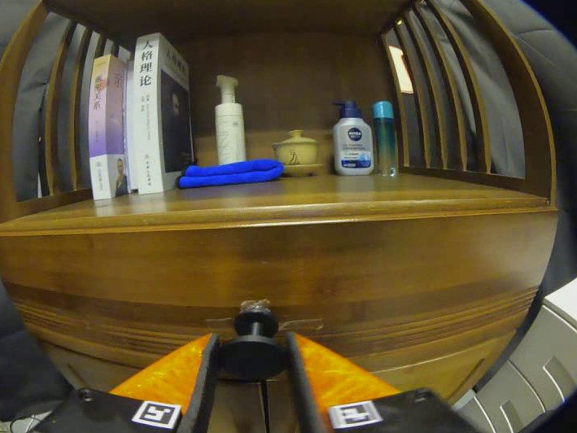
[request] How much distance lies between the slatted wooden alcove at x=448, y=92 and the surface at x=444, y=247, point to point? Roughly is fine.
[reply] 0.28 meters
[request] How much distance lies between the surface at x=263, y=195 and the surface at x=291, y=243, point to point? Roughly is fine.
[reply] 0.07 meters
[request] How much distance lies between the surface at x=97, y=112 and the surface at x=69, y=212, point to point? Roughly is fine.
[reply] 0.16 meters
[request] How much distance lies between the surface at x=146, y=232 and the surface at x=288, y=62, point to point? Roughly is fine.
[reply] 0.47 meters
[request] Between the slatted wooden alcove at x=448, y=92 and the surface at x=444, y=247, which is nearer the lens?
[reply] The surface at x=444, y=247
